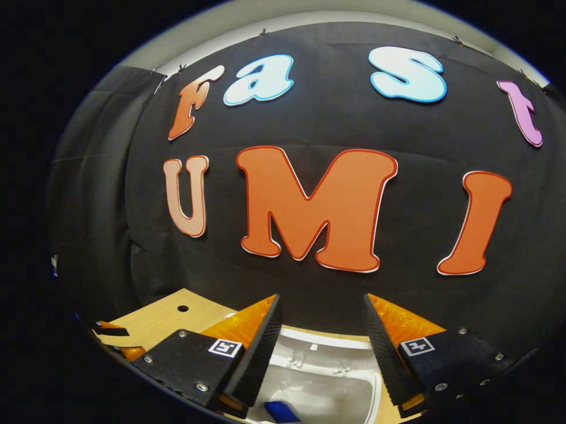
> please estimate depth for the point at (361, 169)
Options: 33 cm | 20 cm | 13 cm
33 cm
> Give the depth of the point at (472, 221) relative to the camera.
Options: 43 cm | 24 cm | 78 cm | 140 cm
24 cm
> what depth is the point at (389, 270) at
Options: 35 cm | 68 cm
35 cm
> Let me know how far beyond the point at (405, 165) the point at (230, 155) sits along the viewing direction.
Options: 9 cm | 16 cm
16 cm
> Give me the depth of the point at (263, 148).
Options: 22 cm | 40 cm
40 cm
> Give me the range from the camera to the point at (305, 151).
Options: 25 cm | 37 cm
37 cm
